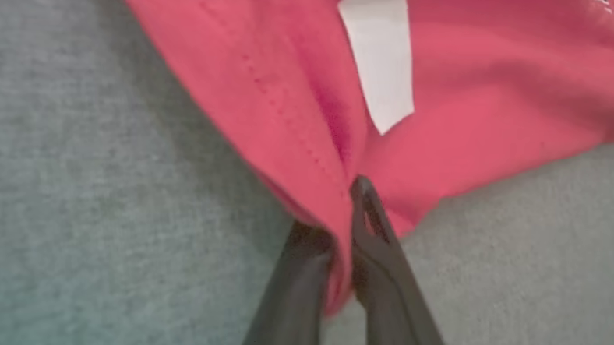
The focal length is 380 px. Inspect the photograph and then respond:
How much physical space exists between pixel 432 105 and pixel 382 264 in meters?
0.07

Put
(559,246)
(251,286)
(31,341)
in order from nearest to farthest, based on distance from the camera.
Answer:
(31,341)
(251,286)
(559,246)

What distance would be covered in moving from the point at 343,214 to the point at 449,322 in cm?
6.5

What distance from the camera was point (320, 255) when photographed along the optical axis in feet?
0.26

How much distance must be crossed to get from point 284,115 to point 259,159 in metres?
0.01

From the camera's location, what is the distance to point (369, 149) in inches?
4.22

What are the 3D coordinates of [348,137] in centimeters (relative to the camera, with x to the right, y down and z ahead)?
(1.1, -0.9, 9.7)

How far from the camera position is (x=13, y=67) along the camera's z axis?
0.234 ft

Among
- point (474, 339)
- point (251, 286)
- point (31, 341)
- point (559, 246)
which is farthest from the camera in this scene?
point (559, 246)

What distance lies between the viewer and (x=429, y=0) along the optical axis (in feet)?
0.38

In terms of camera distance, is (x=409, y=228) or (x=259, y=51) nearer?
(x=259, y=51)

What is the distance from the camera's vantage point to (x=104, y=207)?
0.250ft

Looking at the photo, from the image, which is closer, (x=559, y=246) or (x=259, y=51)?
(x=259, y=51)

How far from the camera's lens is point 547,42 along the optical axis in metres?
0.15

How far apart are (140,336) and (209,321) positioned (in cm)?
1.3

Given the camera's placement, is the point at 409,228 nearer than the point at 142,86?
No

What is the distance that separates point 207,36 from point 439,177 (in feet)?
0.25

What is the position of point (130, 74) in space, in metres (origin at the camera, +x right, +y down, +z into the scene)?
(-0.037, -0.020, 0.081)

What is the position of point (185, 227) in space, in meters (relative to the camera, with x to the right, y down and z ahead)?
(-0.025, 0.011, 0.083)

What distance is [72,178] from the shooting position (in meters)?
0.07

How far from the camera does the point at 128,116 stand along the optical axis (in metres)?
0.08

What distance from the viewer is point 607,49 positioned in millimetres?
186

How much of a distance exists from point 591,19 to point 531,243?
0.362 feet
